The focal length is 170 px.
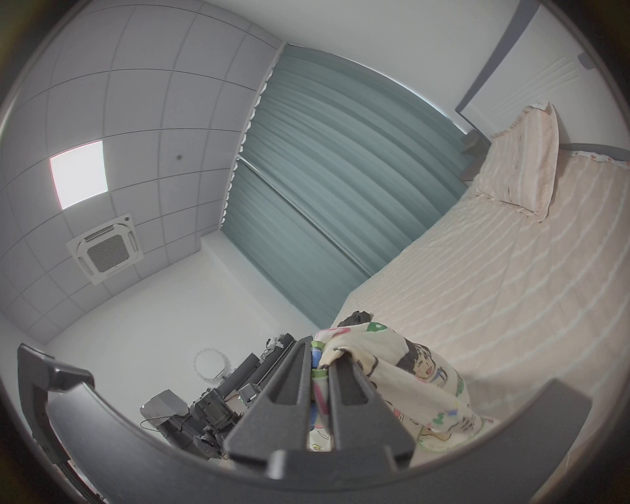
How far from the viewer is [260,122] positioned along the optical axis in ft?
6.018

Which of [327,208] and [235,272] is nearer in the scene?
[327,208]

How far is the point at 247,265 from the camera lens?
3.050m

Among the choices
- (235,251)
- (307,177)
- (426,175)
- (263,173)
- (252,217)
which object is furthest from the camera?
(235,251)

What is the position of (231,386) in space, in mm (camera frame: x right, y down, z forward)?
(-1077, 1741, 1680)

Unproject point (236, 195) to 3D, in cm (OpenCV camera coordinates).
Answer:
(-130.2, -93.3, 258.1)

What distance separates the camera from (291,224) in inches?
89.28

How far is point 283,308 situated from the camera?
9.432ft

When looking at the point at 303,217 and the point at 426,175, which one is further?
the point at 303,217

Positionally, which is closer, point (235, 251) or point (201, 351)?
point (201, 351)

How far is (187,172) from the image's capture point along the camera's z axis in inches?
68.08

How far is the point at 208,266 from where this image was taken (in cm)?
296.5

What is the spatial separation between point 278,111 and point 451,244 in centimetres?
222.0

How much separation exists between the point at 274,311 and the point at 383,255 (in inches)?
78.57

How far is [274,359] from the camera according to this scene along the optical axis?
88.44 inches

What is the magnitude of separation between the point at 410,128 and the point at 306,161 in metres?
1.123

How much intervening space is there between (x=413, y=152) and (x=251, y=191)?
216.4cm

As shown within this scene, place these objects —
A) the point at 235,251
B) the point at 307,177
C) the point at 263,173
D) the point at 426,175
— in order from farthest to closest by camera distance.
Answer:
the point at 235,251, the point at 263,173, the point at 307,177, the point at 426,175

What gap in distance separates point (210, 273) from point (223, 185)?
1.626 meters

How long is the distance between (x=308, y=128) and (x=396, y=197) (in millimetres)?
1193

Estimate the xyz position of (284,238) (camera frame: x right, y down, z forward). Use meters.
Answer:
(-0.432, -0.193, 2.428)

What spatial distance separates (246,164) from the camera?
7.294 ft

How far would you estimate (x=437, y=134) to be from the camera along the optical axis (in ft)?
3.649
